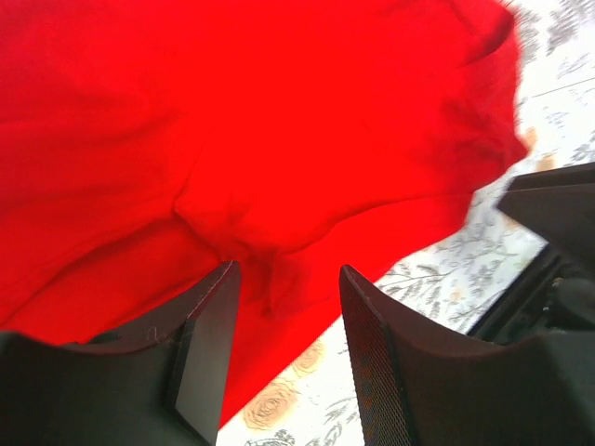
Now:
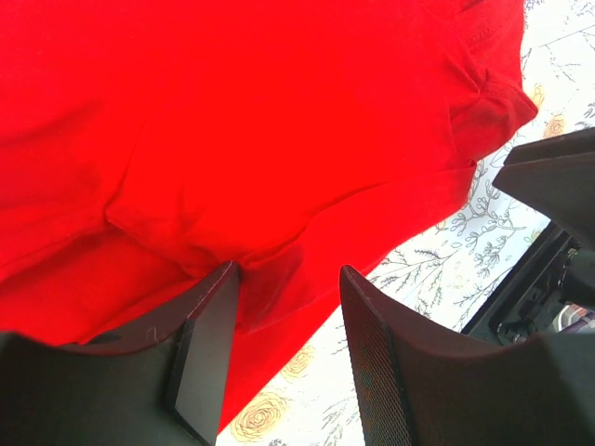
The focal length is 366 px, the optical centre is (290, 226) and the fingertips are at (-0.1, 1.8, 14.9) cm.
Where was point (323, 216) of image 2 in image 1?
[343, 225]
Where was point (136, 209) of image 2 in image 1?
[195, 204]
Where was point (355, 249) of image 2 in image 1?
[365, 256]
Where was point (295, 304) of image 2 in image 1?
[314, 298]
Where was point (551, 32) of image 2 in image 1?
[544, 85]
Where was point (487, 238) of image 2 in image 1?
[482, 260]
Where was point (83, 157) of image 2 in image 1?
[160, 159]
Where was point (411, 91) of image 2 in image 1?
[423, 126]
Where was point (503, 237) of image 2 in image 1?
[496, 261]
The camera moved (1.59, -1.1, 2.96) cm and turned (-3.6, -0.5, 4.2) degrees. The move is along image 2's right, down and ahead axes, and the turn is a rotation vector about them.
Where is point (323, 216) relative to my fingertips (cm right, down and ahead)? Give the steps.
Same point in image 1: (343, 225)
Lens distortion: small
Without the rotation = (343, 225) rotated by (3.6, 0.5, -4.2) degrees = (345, 198)
Shift in x = 345 − 323 = 22 px
Pixels from centre = 345 − 290 = 55 px
Depth = (focal length × move right − pixels from centre × move ahead) / shift = (366 × 1.59 − 55 × 2.96) / 22 = (581.94 − 162.8) / 22 = 419.14 / 22 = 19.1 cm
Right of the camera = (x − centre x) × depth / focal length = (323 − 290) × 19.1 / 366 = 1.7 cm
Down from the camera = (y − centre y) × depth / focal length = (216 − 226) × 19.1 / 366 = -0.5 cm
Offset = (right, down, depth) − fingertips = (1.7, -0.5, 19.1) − (-0.1, 1.8, 14.9) = (1.8, -2.3, 4.2) cm
Between the fingers? no
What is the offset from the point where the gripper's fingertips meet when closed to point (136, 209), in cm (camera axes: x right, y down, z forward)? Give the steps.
Same point in image 1: (195, 204)
Lens distortion: small
Without the rotation = (195, 204) rotated by (3.6, 0.5, -4.2) degrees = (196, 188)
Shift in x = 196 − 136 = 60 px
Pixels from centre = 196 − 290 = -94 px
Depth = (focal length × move right − pixels from centre × move ahead) / shift = (366 × 1.59 − (-94) × 2.96) / 60 = (581.94 − (-278.24)) / 60 = 860.18 / 60 = 14.3 cm
Right of the camera = (x − centre x) × depth / focal length = (136 − 290) × 14.3 / 366 = -6.0 cm
Down from the camera = (y − centre y) × depth / focal length = (209 − 226) × 14.3 / 366 = -0.7 cm
Offset = (right, down, depth) − fingertips = (-6.0, -0.7, 14.3) − (-0.1, 1.8, 14.9) = (-5.9, -2.5, -0.6) cm
Between the fingers? no
